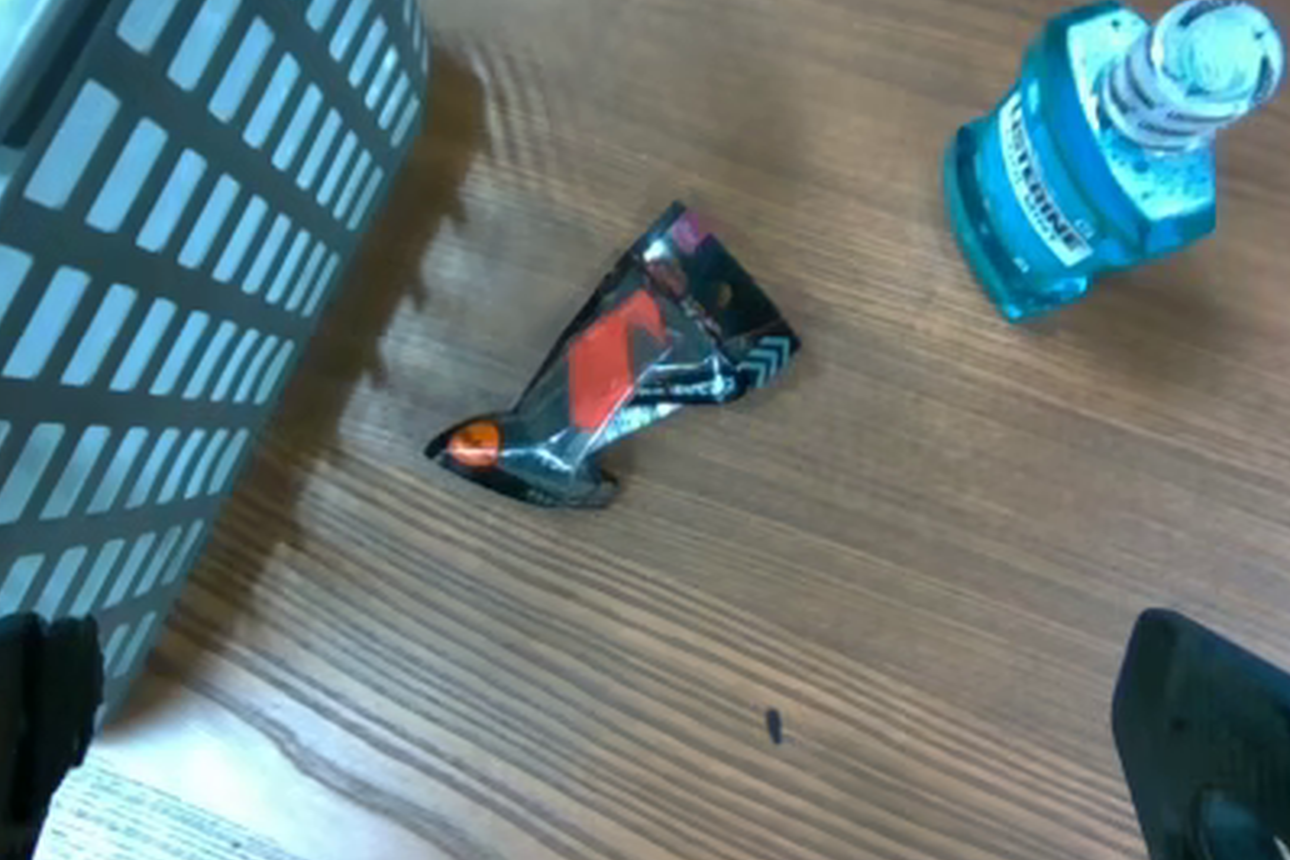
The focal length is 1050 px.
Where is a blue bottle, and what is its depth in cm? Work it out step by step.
Location: (1081, 169)
Opposite edges: (1058, 17), (1175, 252)
Span in pixels = √((1175 − 1058)² + (252 − 17)²) = 263 px
Actual span ≈ 7.5 cm
Distance from the camera = focal length × actual span / span in pixels = 1050 × 7.5 / 263 = 29.9 cm
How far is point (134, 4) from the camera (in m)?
0.20
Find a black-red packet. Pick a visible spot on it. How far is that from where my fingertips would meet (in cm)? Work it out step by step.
Where the fingertips would meet: pixel (586, 670), depth ≈ 9.5 cm
Black-red packet: pixel (677, 341), depth ≈ 40.6 cm
Forward = object depth − fingertip depth = 40.6 − 9.5 = 31.1 cm
Right of the fingertips ≈ 3.2 cm
Down from the fingertips ≈ -1.8 cm
Total distance = √(forward² + right² + down²) = √(31.1² + 3.2² + (-1.8)²) = 31.3 cm
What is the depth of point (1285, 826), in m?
0.07
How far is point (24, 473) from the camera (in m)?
0.24
